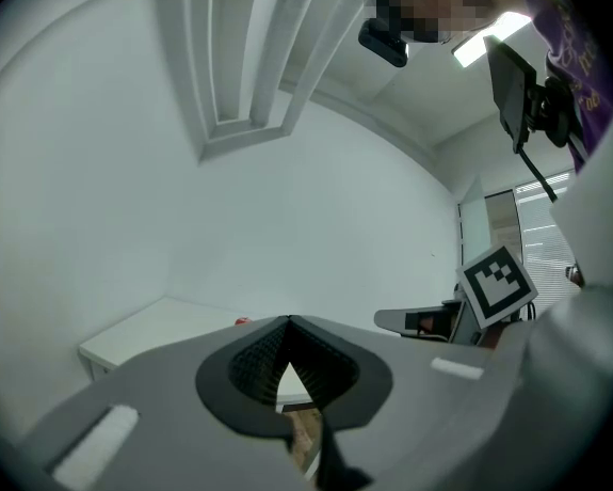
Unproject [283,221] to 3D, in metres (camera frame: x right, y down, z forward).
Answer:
(-0.141, -0.145, 0.953)

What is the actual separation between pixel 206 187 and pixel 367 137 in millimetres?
1495

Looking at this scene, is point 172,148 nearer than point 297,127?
Yes

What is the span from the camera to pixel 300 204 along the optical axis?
1.009 meters

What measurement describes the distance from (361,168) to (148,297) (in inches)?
65.08

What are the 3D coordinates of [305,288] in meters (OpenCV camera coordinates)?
(-0.005, 0.265, 0.969)

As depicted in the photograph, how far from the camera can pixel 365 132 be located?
135.4cm

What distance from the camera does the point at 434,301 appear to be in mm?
1520

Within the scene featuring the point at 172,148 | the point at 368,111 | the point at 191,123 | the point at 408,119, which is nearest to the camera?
the point at 172,148

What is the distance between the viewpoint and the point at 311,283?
987 mm

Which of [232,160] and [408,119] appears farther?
[408,119]

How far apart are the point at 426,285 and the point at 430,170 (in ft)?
5.964

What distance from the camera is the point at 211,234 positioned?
79.1 centimetres

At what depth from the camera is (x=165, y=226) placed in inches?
23.55

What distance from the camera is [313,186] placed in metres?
1.062

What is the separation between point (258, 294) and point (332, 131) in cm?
137.4

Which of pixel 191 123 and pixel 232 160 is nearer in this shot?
pixel 191 123

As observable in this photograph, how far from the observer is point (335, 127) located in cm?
121.5

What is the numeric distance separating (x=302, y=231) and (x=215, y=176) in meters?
0.625

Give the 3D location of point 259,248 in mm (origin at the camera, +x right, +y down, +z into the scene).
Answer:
(-266, 16, 887)

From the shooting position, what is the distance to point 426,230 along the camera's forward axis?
5.105 feet

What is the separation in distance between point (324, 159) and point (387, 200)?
66.7 cm

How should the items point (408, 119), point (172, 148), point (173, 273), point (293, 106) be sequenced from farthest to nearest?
point (408, 119) → point (293, 106) → point (173, 273) → point (172, 148)
